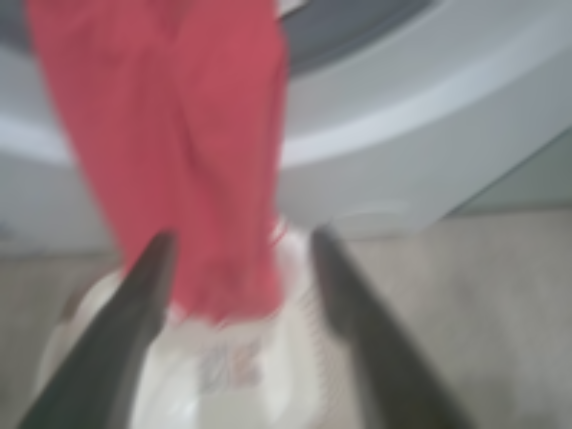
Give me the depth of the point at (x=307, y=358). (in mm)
467

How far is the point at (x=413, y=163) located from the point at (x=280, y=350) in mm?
301

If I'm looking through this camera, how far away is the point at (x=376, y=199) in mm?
401

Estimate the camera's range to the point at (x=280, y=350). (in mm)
468

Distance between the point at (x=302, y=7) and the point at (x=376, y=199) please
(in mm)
238

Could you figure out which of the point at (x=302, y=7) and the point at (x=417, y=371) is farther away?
point at (x=302, y=7)

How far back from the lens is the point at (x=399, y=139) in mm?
291

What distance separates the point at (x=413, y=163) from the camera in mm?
332

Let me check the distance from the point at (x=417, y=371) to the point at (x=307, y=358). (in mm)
437

